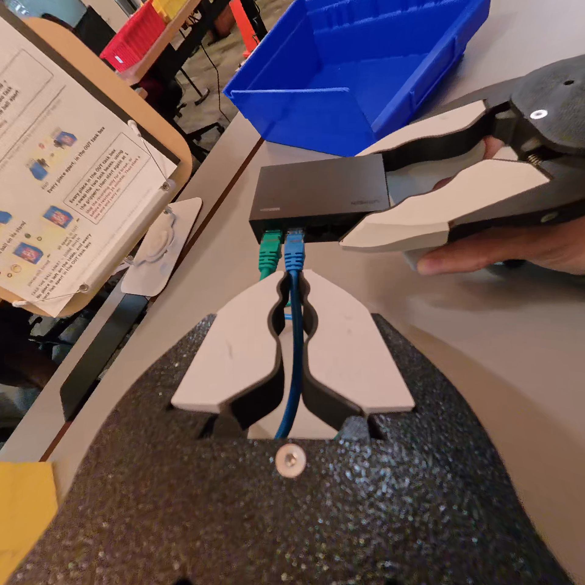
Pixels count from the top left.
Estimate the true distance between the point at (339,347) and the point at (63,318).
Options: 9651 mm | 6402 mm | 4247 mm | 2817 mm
2817 mm

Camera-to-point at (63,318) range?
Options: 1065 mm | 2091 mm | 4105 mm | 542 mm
2091 mm

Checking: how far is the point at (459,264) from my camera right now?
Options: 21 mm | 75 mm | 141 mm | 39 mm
141 mm

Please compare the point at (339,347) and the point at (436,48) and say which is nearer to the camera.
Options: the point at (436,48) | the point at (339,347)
the point at (339,347)

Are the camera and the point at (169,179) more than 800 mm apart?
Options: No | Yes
No

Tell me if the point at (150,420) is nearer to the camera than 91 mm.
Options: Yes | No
Yes

